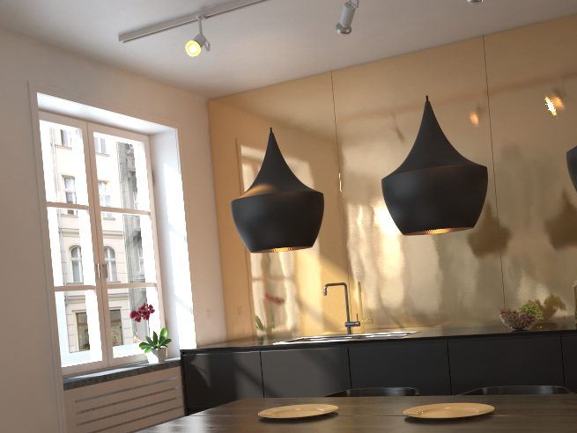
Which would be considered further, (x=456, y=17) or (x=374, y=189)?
(x=374, y=189)

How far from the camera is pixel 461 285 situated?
529 cm

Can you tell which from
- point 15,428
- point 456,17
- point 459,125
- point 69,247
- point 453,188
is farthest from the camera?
point 69,247

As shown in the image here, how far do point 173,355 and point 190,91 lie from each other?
6.49 ft

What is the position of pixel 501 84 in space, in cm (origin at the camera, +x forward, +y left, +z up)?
(526, -137, 84)

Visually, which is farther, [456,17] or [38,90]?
[456,17]

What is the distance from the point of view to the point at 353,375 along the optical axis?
484 cm

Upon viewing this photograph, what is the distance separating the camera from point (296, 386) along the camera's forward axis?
5.01 m

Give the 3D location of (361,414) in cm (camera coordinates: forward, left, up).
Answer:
(326, -31, -84)

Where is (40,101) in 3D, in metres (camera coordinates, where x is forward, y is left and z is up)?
(4.71, 1.48, 0.68)

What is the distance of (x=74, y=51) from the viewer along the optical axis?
4.81 m

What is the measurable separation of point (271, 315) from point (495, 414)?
3.03 metres

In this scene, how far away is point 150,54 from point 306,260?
1.85 metres

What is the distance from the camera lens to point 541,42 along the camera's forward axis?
5172 mm

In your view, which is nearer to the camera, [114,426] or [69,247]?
[114,426]

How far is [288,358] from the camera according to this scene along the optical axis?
504 cm

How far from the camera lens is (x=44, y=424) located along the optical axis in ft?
13.7

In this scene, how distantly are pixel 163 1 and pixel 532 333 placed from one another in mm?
2697

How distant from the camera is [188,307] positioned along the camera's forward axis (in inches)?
223

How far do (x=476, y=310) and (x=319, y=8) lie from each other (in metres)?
2.20

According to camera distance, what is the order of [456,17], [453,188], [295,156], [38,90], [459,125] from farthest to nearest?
[295,156]
[459,125]
[456,17]
[38,90]
[453,188]

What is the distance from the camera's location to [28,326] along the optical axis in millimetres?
4182

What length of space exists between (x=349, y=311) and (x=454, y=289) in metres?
0.77
